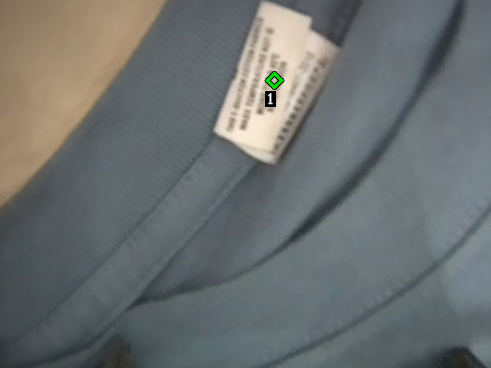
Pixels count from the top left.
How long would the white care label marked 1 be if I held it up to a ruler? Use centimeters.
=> Around 2.9cm, longest side.
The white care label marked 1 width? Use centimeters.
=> Roughly 1.7cm.
